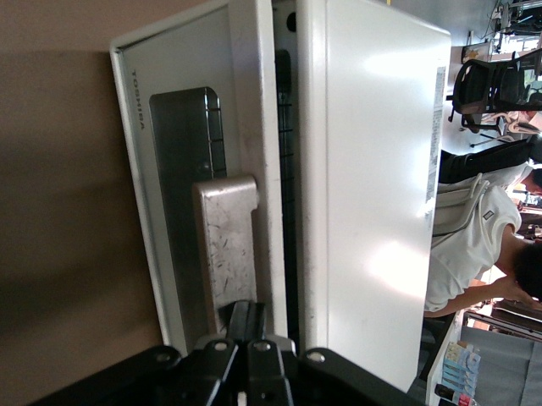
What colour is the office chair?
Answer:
Black
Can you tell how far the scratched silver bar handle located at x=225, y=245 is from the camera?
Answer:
14.2 cm
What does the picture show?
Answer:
A sideways view of a white appliance with a dark window and a metal handle, with a black gripper in front and people and a chair in the background.
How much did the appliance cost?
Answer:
I can't tell its price from the photo.
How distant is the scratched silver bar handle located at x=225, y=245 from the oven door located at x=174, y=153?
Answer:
10.0 cm
